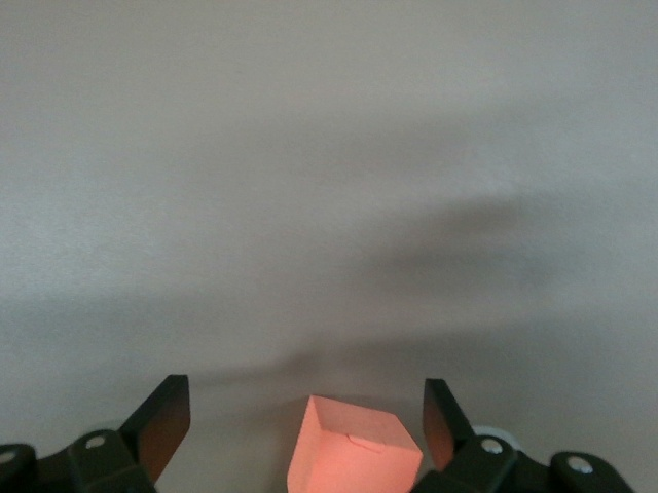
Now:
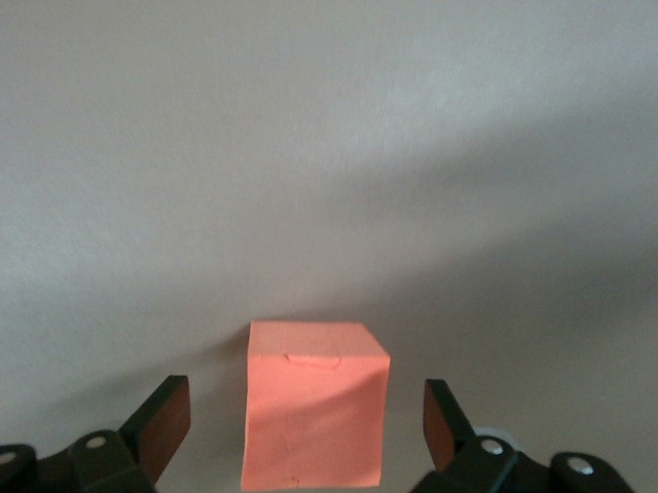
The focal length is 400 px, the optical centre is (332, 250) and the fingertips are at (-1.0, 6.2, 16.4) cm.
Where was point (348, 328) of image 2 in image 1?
[386, 418]
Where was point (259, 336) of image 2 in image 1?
[318, 410]
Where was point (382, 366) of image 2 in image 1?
[416, 460]
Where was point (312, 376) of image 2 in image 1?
[363, 457]
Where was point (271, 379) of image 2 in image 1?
[331, 451]
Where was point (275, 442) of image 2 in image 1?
out of view
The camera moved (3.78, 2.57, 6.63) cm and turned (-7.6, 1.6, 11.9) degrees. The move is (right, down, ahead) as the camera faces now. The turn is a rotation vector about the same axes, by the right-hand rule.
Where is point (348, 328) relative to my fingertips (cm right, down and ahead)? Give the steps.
Same point in image 1: (386, 418)
Lens distortion: small
With the camera's turn undone = (386, 418) rotated by (7.6, -1.6, -11.9) degrees = (399, 346)
Shift in x = 399 - 348 = 51 px
Pixels from centre = 399 - 332 = 67 px
Depth = (focal length * move right - pixels from centre * move ahead) / shift = (400 * 3.78 - 67 * 6.63) / 51 = (1512 - 444.21) / 51 = 1067.79 / 51 = 20.9 cm
Right of the camera = (x - centre x) * depth / focal length = (348 - 332) * 20.9 / 400 = 0.8 cm
Down from the camera = (y - centre y) * depth / focal length = (328 - 250) * 20.9 / 400 = 4.1 cm
Offset = (right, down, depth) - fingertips = (0.8, 4.1, 20.9) - (-1.0, 6.2, 16.4) = (1.8, -2.1, 4.5) cm
Between the fingers? no
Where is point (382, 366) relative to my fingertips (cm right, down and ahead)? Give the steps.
Same point in image 1: (416, 460)
Lens distortion: small
With the camera's turn undone = (416, 460) rotated by (7.6, -1.6, -11.9) degrees = (434, 377)
Shift in x = 434 - 382 = 52 px
Pixels from centre = 434 - 332 = 102 px
Depth = (focal length * move right - pixels from centre * move ahead) / shift = (400 * 3.78 - 102 * 6.63) / 52 = (1512 - 676.26) / 52 = 835.74 / 52 = 16.1 cm
Right of the camera = (x - centre x) * depth / focal length = (382 - 332) * 16.1 / 400 = 2.0 cm
Down from the camera = (y - centre y) * depth / focal length = (366 - 250) * 16.1 / 400 = 4.7 cm
Offset = (right, down, depth) - fingertips = (2.0, 4.7, 16.1) - (-1.0, 6.2, 16.4) = (3.0, -1.5, -0.3) cm
Between the fingers? maybe
